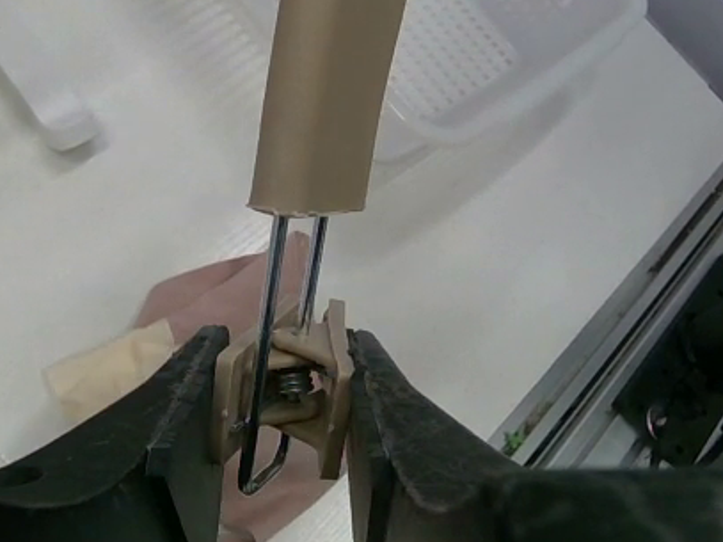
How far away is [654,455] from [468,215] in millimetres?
218

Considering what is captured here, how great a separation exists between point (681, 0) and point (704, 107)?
4.53 inches

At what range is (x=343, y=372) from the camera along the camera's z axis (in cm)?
11.9

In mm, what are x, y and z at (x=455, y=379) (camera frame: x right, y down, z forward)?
(63, 73, 477)

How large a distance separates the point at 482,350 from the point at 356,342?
1.223 feet

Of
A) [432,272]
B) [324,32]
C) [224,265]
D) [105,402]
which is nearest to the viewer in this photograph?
[324,32]

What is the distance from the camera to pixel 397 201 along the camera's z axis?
1.667ft

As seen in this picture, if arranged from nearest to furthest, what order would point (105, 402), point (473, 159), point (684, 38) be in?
point (105, 402)
point (473, 159)
point (684, 38)

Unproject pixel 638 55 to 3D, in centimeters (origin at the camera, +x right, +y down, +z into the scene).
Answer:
(26.0, -20.2, 66.7)

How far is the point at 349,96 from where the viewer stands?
118 millimetres

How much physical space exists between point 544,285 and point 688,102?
27.7cm

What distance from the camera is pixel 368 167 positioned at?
12.8cm

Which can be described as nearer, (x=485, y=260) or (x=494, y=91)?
(x=485, y=260)

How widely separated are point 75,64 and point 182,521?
1.437 ft

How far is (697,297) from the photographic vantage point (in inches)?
22.38

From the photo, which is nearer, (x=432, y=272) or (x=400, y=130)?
(x=400, y=130)

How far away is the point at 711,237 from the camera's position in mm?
613

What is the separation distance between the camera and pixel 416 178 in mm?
522

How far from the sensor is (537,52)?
58.0 centimetres

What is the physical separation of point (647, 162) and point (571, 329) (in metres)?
0.19

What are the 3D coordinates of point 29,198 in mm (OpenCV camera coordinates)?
(-203, -45, 411)

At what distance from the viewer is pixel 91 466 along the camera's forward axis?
0.07 m

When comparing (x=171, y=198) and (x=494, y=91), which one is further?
(x=494, y=91)
